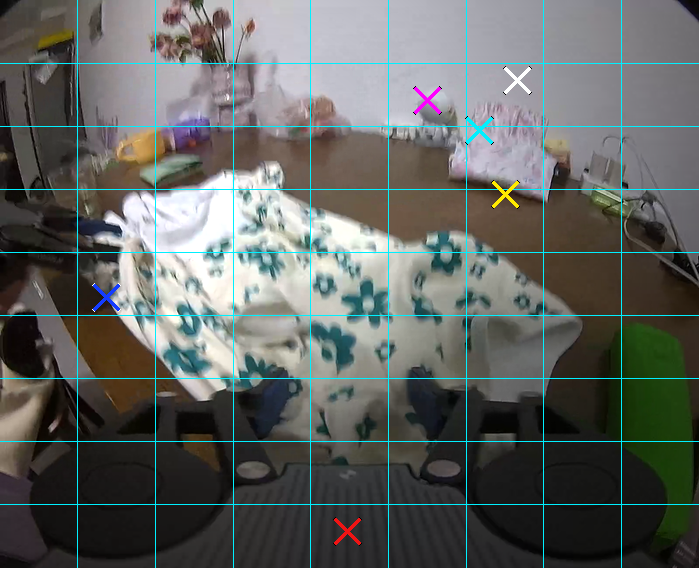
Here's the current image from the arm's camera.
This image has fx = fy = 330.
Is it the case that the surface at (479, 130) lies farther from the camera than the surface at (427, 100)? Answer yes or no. No
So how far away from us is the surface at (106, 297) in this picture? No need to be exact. Roughly 10 inches
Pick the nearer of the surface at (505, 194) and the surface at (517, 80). The surface at (505, 194)
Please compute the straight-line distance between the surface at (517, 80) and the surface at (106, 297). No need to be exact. Roughly 32 inches
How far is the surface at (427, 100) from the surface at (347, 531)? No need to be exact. Roughly 30 inches
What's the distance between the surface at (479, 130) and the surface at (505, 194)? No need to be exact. Roughly 5 inches
